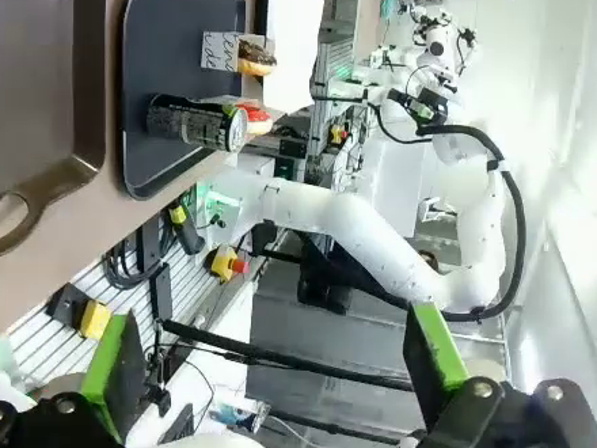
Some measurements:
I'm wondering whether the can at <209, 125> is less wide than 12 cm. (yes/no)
yes

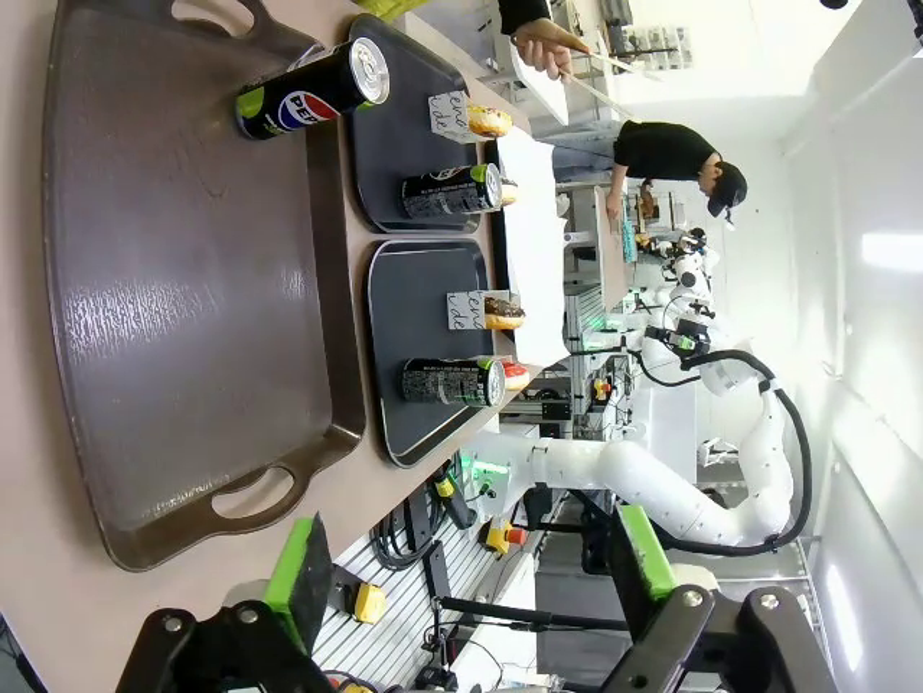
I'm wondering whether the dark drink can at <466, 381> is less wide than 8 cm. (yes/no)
yes

